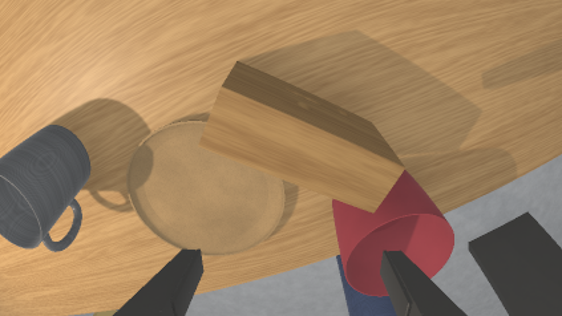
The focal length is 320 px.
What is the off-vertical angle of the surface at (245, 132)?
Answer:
90°
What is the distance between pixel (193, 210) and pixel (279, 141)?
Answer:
167 millimeters
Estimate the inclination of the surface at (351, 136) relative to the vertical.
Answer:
1°
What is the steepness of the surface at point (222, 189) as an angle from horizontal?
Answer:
0°
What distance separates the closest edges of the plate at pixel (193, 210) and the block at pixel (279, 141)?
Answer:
11 millimeters
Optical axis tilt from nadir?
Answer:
28°
